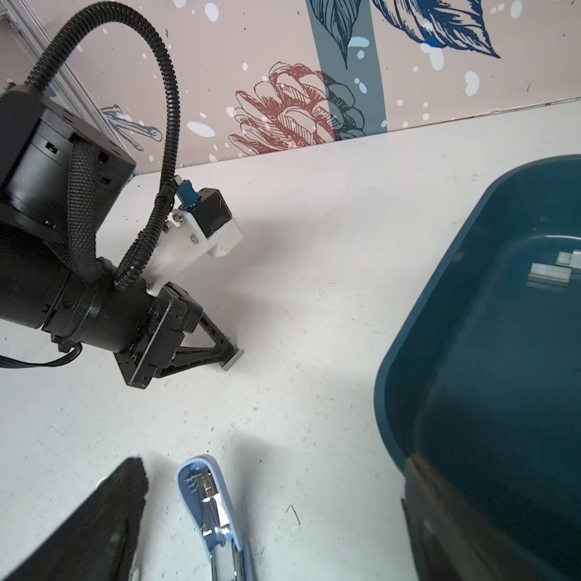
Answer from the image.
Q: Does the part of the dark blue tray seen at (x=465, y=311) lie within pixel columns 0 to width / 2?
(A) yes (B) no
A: (B) no
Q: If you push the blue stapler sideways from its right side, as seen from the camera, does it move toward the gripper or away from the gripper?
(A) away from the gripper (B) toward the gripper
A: (A) away from the gripper
